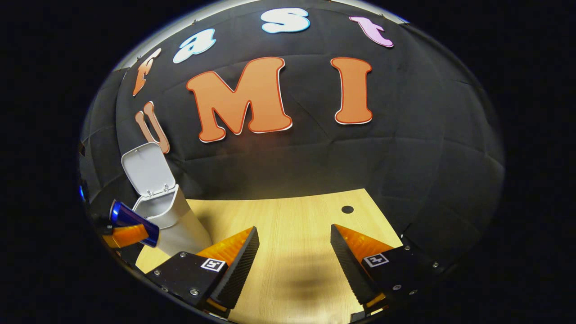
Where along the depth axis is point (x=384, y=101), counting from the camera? 41.1 cm
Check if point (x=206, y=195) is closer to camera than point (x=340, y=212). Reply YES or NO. NO
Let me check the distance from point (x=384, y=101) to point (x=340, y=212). 51.5 cm
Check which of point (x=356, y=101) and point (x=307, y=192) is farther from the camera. Point (x=307, y=192)
